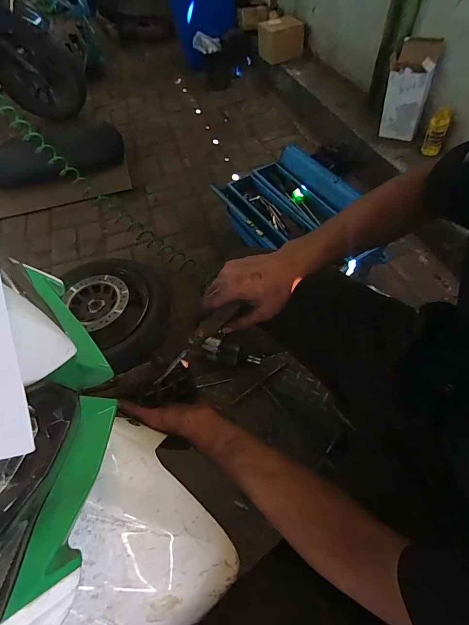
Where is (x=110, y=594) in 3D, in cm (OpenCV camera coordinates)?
(-12.4, 28.3, 31.8)

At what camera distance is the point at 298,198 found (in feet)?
3.42

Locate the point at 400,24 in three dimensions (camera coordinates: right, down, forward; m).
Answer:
(0.575, -0.998, 1.097)

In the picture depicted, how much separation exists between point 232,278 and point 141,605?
1.220 ft

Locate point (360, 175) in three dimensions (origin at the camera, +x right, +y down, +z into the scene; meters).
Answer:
(0.504, -0.549, 1.274)

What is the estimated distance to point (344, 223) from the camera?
44.9cm

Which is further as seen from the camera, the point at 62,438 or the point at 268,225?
the point at 268,225

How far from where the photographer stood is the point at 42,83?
1.68 meters

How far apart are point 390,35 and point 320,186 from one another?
2.079 ft

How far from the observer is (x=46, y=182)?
4.887ft

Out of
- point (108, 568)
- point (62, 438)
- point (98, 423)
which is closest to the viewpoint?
point (62, 438)

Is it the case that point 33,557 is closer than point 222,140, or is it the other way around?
point 33,557

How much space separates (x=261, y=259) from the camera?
0.45 meters

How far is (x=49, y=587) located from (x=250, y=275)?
13.62 inches

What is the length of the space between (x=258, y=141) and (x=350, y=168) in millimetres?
537

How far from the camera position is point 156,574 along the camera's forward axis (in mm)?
332

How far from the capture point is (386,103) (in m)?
1.14

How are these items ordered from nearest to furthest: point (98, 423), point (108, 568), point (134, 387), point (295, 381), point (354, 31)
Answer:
point (98, 423) → point (108, 568) → point (134, 387) → point (295, 381) → point (354, 31)

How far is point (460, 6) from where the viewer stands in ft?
3.07

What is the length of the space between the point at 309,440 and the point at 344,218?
0.56m

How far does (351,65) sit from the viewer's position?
1.51 m

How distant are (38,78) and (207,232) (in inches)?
53.89

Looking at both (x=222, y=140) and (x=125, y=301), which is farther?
(x=222, y=140)
